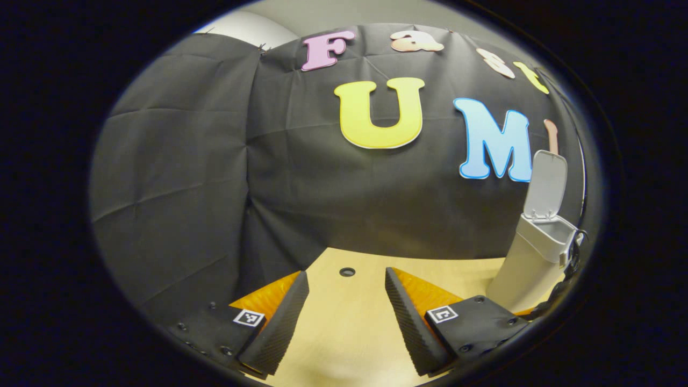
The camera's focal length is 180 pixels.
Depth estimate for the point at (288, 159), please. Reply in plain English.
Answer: It's roughly 67.8 cm from the lens.
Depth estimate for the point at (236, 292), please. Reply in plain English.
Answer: It's roughly 63.8 cm from the lens.
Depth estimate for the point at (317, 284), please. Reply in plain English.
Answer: It's roughly 49.1 cm from the lens.
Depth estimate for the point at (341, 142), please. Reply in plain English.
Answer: It's roughly 59.0 cm from the lens.
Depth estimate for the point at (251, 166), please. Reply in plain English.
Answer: It's roughly 76.2 cm from the lens.
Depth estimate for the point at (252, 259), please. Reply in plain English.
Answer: It's roughly 79.3 cm from the lens.
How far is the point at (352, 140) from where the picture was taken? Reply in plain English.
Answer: I'd estimate 57.4 cm.
